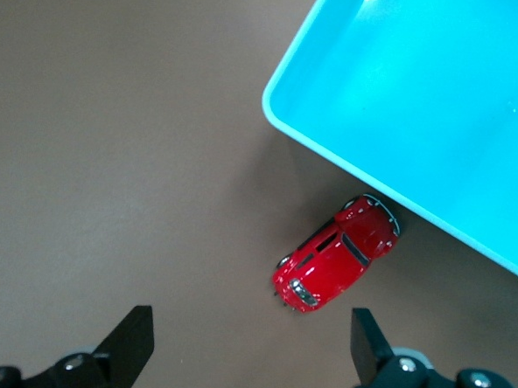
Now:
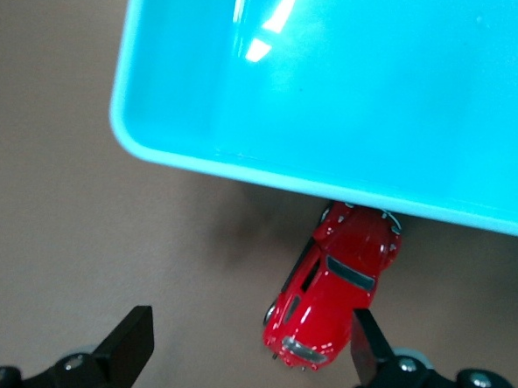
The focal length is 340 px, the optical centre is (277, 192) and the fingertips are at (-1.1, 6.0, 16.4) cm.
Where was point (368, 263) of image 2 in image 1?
[368, 249]
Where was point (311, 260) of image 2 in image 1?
[328, 232]
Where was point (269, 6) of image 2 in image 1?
[362, 43]
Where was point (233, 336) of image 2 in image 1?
[249, 269]
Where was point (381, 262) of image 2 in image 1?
[377, 252]
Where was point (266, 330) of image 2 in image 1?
[277, 272]
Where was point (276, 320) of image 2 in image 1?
[288, 267]
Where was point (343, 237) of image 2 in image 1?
[357, 224]
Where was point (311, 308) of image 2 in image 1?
[319, 265]
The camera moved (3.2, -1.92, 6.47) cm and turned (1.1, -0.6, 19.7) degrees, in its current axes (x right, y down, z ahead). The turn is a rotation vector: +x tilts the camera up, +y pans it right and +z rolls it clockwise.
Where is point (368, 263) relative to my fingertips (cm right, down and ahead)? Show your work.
Same point in image 1: (368, 249)
Lens distortion: small
Without the rotation = (368, 249) rotated by (-1.1, 0.6, -19.7) degrees = (387, 221)
Shift in y = 221 - 263 = -42 px
Pixels from centre = 221 - 192 = 29 px
Depth = (focal length * move down - pixels from centre * move ahead) / shift = (340 * (-1.92) - 29 * 6.47) / (-42) = (-652.8 - 187.63) / (-42) = -840.43 / (-42) = 20.0 cm
Right of the camera = (x - centre x) * depth / focal length = (368 - 277) * 20.0 / 340 = 5.4 cm
Down from the camera = (y - centre y) * depth / focal length = (263 - 192) * 20.0 / 340 = 4.2 cm
From the fingertips = (right, down, depth) - fingertips = (5.4, 4.2, 20.0) - (-1.1, 6.0, 16.4) = (6.5, -1.8, 3.6) cm
Between the fingers? no
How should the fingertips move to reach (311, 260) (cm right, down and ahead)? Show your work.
Same point in image 1: (328, 232)
Lens distortion: small
Without the rotation = (328, 232) rotated by (-1.1, 0.6, -19.7) degrees = (343, 218)
Shift in y = 218 - 260 = -42 px
Pixels from centre = 218 - 192 = 26 px
Depth = (focal length * move down - pixels from centre * move ahead) / shift = (340 * (-1.92) - 26 * 6.47) / (-42) = (-652.8 - 168.22) / (-42) = -821.02 / (-42) = 19.5 cm
Right of the camera = (x - centre x) * depth / focal length = (311 - 277) * 19.5 / 340 = 1.9 cm
Down from the camera = (y - centre y) * depth / focal length = (260 - 192) * 19.5 / 340 = 3.9 cm
From the fingertips = (right, down, depth) - fingertips = (1.9, 3.9, 19.5) - (-1.1, 6.0, 16.4) = (3.0, -2.1, 3.1) cm
Between the fingers? no
